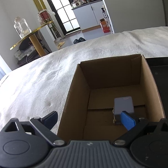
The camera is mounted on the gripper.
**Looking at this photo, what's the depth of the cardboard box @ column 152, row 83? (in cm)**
Roughly 13.5 centimetres from the viewpoint.

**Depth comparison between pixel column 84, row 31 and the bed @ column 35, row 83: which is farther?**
Pixel column 84, row 31, it's more distant.

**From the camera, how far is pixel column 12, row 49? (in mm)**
1286 millimetres.

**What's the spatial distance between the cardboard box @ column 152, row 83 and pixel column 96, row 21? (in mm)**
2545 millimetres

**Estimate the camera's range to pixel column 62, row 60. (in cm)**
Estimated at 54.9 centimetres.

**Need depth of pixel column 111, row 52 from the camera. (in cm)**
Around 42.3 centimetres.

